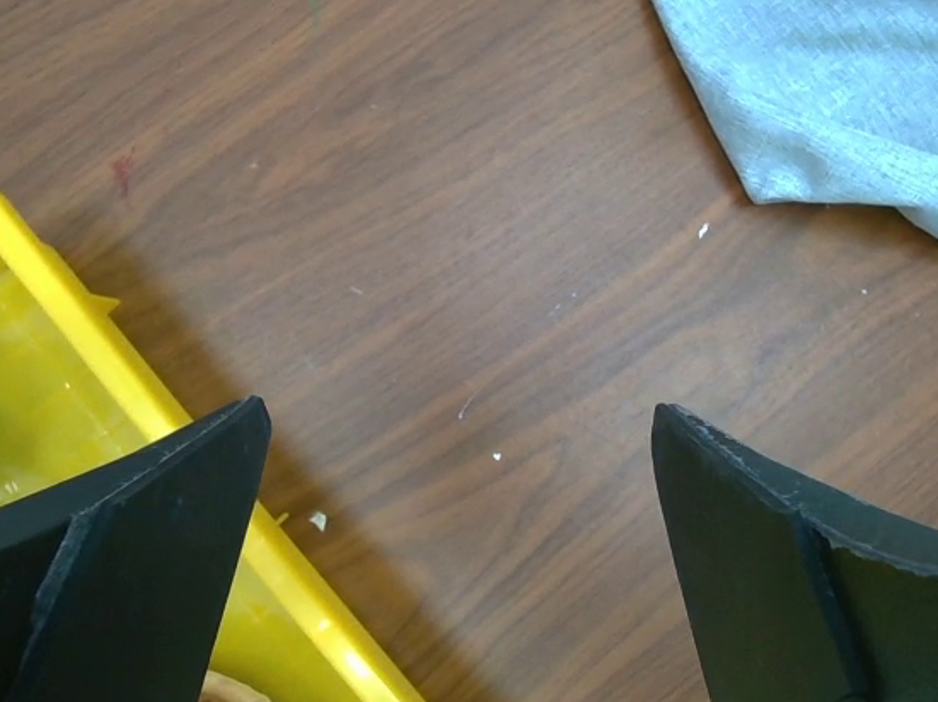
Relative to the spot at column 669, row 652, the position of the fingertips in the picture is higher.
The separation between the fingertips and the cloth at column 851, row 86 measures 12.0 in.
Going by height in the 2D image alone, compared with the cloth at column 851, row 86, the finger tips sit lower.
